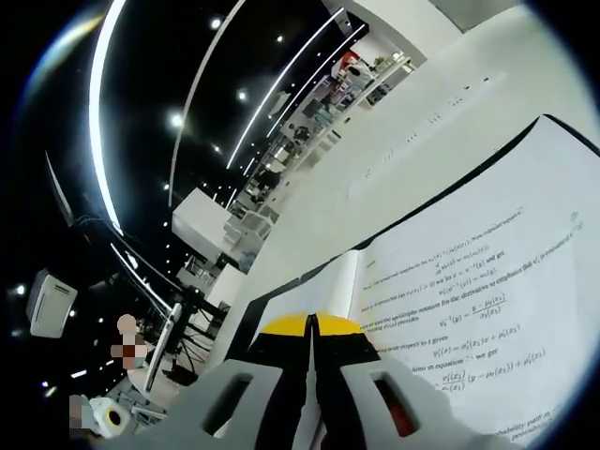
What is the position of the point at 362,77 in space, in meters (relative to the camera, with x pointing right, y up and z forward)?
(1.135, 3.143, 3.093)

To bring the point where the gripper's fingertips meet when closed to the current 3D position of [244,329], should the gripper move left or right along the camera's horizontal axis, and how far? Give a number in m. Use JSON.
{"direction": "left", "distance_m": 0.109}

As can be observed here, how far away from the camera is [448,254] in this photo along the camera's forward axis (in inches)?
3.08

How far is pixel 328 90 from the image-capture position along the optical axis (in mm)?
3863

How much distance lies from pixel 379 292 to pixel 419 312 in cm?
3.2

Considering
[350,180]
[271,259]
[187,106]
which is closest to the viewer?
[350,180]

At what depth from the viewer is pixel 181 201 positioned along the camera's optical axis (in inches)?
163.75

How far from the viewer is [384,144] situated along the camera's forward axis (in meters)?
0.282

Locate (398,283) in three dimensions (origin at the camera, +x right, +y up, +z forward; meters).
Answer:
(0.049, -0.029, 0.095)

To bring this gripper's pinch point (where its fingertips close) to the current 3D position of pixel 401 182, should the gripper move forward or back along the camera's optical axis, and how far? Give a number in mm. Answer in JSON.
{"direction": "forward", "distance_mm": 50}

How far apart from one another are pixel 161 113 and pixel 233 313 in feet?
10.280

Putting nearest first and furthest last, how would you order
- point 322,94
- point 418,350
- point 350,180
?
point 418,350, point 350,180, point 322,94

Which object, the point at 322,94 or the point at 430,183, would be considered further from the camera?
the point at 322,94

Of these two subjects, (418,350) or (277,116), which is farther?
(277,116)

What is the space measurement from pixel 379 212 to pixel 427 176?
59mm

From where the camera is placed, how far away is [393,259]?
0.363 ft

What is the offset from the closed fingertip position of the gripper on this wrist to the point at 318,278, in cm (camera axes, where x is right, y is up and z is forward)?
(0.7, 1.4, 6.3)

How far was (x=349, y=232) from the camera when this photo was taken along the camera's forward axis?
0.682 feet

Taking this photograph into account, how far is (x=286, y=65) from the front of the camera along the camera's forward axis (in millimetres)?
3378

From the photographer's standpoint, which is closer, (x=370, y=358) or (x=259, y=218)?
(x=370, y=358)

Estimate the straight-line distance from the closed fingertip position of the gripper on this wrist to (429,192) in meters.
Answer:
0.127

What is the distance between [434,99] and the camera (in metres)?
0.210

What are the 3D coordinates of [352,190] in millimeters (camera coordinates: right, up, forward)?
(65, 56, 280)

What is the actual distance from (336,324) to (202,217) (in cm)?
467.6

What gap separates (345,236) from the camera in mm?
210

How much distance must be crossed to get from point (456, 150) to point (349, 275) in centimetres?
13.9

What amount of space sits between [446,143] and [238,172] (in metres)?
5.350
